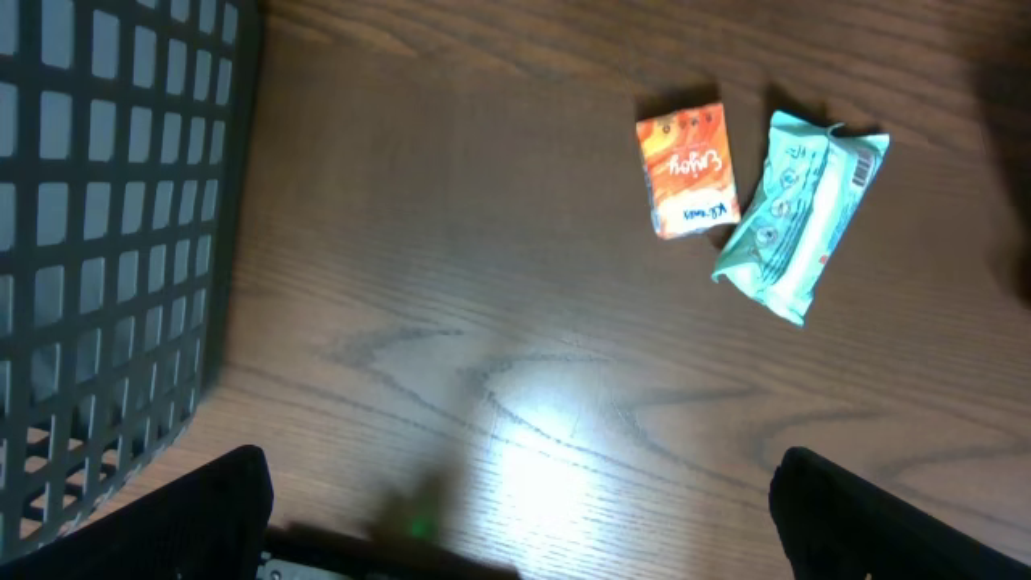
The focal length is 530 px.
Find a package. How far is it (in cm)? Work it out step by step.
Pixel: (822, 168)
Edges: (762, 303), (832, 128)
Size in pixels = sqrt((832 - 762)^2 + (303 - 128)^2) = 188 px
True size ≈ 11.6 cm
Distance from the camera = focal length * true size / size in pixels = 530 * 11.6 / 188 = 32.7 cm
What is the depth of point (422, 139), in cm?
36.1
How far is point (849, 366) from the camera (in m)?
0.36
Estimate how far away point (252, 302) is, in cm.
39.5
